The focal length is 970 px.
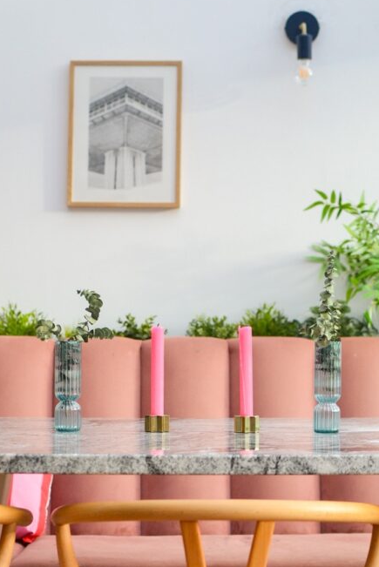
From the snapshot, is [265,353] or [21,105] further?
[21,105]

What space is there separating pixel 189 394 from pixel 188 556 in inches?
69.7

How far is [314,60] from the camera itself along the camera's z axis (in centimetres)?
364

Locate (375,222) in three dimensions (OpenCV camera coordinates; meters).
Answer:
(0.68, -0.22, 3.57)

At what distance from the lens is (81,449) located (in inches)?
58.4

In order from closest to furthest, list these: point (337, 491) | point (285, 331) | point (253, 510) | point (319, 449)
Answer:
point (253, 510) → point (319, 449) → point (337, 491) → point (285, 331)

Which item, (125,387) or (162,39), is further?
(162,39)

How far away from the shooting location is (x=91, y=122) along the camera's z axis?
361cm

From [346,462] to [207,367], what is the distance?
5.29 ft

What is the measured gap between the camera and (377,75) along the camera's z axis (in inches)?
143

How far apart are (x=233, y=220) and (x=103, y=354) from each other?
87 centimetres

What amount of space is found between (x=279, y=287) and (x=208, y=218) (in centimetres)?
37

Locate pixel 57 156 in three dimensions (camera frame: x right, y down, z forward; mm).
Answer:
(-489, -473, 3616)

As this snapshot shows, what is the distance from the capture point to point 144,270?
3577 mm

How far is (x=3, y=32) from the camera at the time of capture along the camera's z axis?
3680 millimetres

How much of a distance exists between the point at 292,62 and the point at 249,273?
809mm

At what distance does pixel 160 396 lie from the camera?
1.94 metres

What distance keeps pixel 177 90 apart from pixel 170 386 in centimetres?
122

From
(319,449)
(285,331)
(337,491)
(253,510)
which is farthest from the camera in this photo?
(285,331)

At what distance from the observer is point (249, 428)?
6.11 feet

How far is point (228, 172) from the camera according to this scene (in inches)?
142

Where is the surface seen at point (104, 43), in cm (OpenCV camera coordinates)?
(-32, -90, 367)

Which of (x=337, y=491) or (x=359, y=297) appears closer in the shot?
(x=337, y=491)
